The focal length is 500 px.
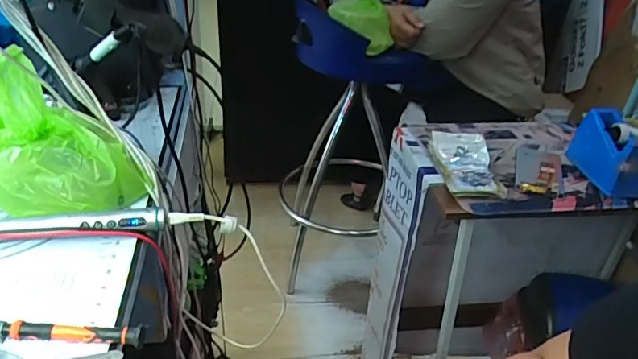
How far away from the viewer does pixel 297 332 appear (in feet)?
4.502

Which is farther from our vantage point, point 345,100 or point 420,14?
point 345,100

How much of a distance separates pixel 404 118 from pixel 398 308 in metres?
0.872

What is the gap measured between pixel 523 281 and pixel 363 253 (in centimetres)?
59.4

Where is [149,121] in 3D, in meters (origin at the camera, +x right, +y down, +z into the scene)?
(-0.236, -0.080, 0.688)

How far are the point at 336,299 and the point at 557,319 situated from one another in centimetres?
61.6

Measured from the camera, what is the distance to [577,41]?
1829 millimetres

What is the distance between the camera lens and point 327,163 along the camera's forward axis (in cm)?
177.2

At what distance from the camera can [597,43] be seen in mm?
1835

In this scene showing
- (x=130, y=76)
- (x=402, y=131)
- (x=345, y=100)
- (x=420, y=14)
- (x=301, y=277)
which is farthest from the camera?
(x=301, y=277)

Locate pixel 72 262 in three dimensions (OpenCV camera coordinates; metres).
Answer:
(-0.222, 0.075, 0.438)

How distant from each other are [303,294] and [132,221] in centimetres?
106.4

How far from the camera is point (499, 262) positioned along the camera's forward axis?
1149 mm

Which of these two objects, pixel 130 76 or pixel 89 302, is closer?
pixel 89 302

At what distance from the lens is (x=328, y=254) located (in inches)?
66.18

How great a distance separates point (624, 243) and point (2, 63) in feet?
4.053

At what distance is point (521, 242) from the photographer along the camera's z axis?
1125mm

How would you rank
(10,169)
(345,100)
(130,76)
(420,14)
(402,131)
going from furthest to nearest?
(345,100) → (420,14) → (402,131) → (130,76) → (10,169)

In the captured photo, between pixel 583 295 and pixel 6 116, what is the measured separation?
109.6cm

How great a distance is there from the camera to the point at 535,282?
113.1cm

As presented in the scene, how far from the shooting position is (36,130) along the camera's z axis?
483 millimetres

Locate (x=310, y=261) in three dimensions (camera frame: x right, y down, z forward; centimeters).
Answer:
(-2.8, 27.2, 163.6)

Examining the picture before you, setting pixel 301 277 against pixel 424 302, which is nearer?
pixel 424 302
